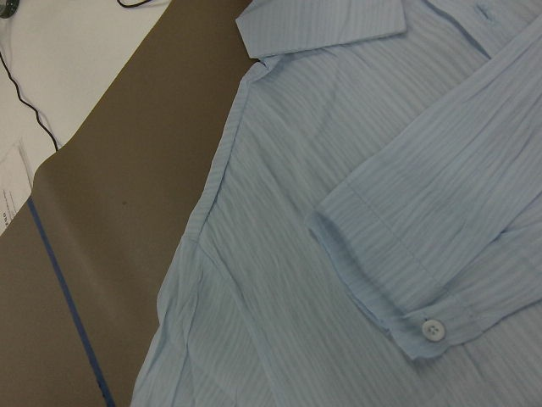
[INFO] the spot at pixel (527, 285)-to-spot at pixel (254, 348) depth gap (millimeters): 82
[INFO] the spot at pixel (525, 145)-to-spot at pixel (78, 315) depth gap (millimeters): 181
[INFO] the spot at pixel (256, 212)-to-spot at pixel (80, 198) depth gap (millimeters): 110
